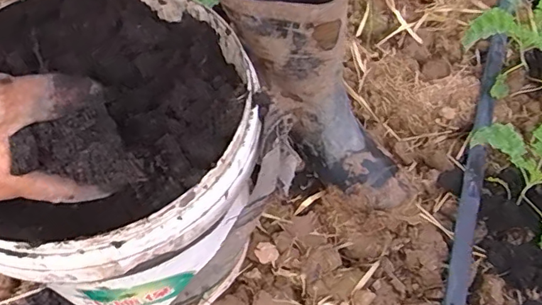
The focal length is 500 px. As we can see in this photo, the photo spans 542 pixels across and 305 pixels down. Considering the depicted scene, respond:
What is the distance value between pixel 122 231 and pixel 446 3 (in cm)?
67.0

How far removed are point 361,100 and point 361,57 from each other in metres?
0.084

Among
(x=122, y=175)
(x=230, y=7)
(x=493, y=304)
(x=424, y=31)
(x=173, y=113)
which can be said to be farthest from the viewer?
(x=424, y=31)

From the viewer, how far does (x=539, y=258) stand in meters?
0.604

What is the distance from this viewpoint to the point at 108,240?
1.061ft

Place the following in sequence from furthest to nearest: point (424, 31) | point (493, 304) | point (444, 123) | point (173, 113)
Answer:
point (424, 31) > point (444, 123) > point (493, 304) > point (173, 113)

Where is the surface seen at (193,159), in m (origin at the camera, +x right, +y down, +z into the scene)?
(-0.058, 0.005, 0.377)

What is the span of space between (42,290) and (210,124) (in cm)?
31.5

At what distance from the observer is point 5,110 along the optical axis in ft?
0.888

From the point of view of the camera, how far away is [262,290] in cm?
56.6

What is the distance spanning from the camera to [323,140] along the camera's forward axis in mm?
615

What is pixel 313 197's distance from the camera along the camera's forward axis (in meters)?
0.634

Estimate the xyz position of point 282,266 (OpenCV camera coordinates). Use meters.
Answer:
(0.014, 0.136, 0.594)

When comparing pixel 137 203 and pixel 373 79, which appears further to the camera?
pixel 373 79

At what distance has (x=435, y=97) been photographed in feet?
2.322

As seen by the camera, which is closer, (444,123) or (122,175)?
(122,175)

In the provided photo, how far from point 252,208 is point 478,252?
393 mm

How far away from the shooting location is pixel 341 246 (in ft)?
1.997

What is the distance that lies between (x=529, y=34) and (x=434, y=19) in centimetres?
15.4

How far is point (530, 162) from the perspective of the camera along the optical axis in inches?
23.15

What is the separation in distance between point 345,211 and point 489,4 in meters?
0.433

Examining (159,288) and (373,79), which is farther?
(373,79)

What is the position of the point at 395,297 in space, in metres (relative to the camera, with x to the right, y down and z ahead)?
(0.147, 0.171, 0.581)
